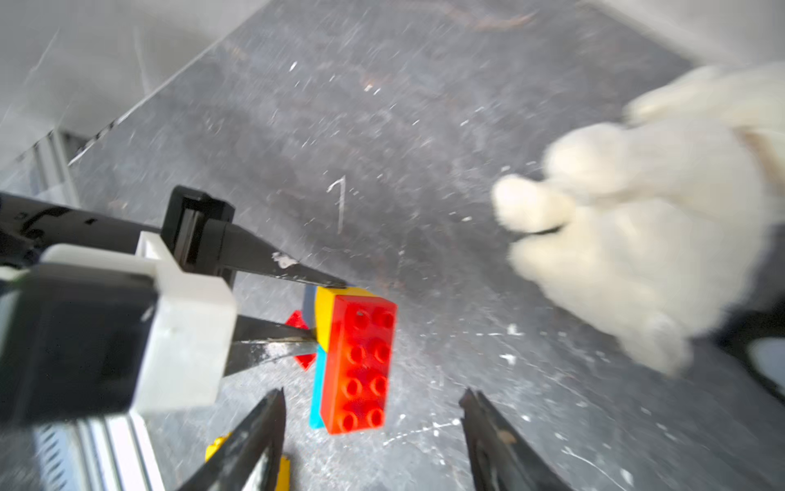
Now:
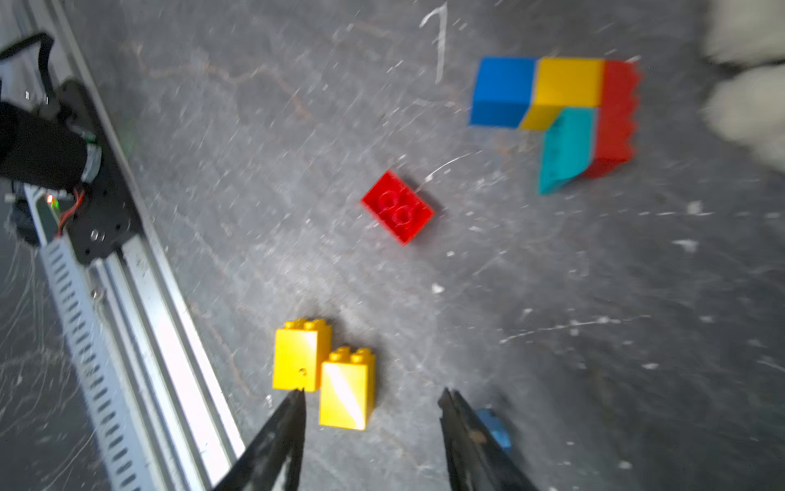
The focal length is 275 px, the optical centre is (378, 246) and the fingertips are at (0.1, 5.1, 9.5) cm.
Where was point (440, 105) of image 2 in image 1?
[340, 251]
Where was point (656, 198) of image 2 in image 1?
[486, 322]
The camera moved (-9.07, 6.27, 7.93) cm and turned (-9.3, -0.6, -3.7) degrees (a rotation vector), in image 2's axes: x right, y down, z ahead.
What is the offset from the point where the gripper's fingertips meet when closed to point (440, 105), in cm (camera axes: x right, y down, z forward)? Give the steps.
Match in image 1: (340, 251)
Lens distortion: small, but non-square pixels can throw off triangulation
Depth by eye: about 23.0 cm
Right of the camera: about 5.3 cm
Down from the camera: about -11.0 cm
Offset = (right, down, depth) - fingertips = (5.3, -11.0, 23.0) - (0.1, 5.1, 9.5) = (5.2, -16.1, 13.5) cm
Between the fingers? no
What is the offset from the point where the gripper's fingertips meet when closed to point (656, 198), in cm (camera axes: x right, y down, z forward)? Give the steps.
Match in image 1: (486, 322)
Lens distortion: small
With the camera's turn undone = (486, 322) rotated by (9.3, 0.6, 3.7) degrees = (482, 282)
Parallax in x = 482 - 656 = -174 px
Pixels from centre = 482 - 378 = 104 px
Depth = (focal length * move right - pixels from centre * move ahead) / parallax = (275 * (-9.07) - 104 * 7.93) / (-174) = (-2494.25 - 824.72) / (-174) = -3318.97 / (-174) = 19.1 cm
Right of the camera: about 19.4 cm
Down from the camera: about -3.1 cm
Offset = (right, down, depth) - fingertips = (19.4, -3.1, 19.1) - (0.1, 5.1, 9.5) = (19.3, -8.2, 9.6) cm
Between the fingers? no
